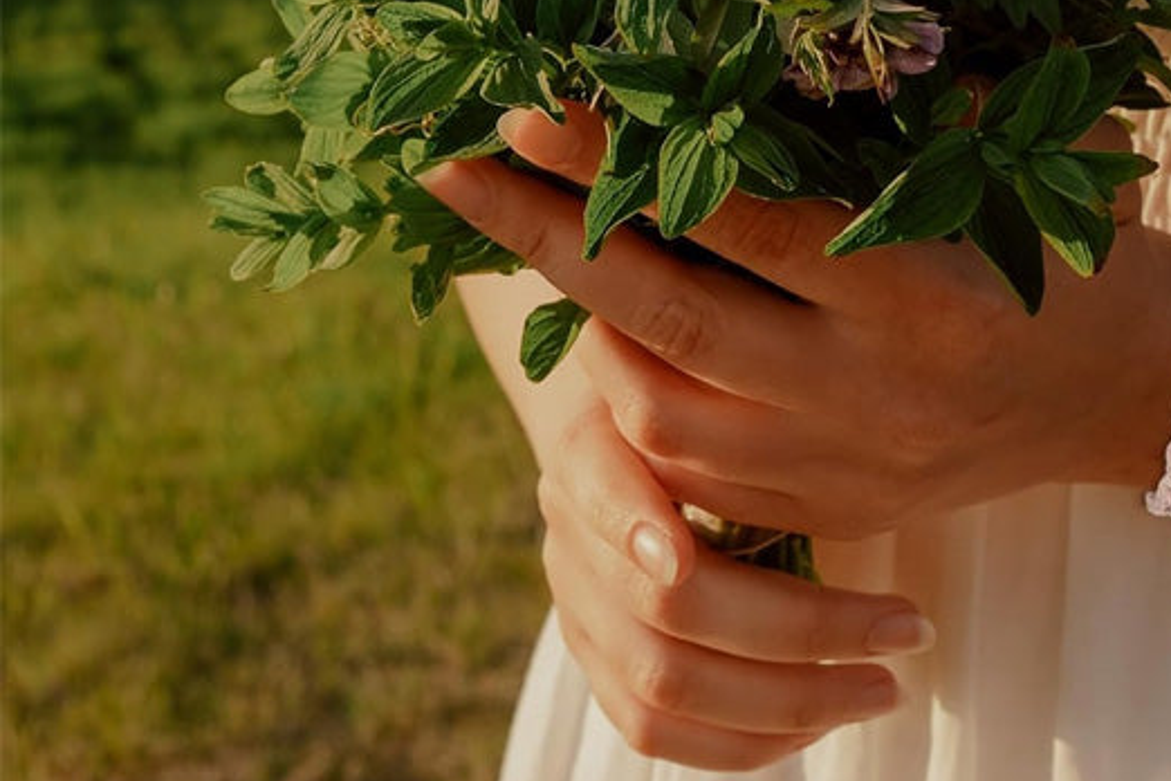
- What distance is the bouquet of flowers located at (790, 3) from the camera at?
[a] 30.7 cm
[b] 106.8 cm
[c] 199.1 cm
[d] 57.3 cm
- [d]
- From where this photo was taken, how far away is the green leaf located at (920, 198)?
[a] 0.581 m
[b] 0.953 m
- [a]
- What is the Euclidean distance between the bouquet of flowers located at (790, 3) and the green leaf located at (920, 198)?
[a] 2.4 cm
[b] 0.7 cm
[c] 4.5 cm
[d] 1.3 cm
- [c]
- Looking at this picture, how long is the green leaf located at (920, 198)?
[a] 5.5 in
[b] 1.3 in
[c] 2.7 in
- [b]
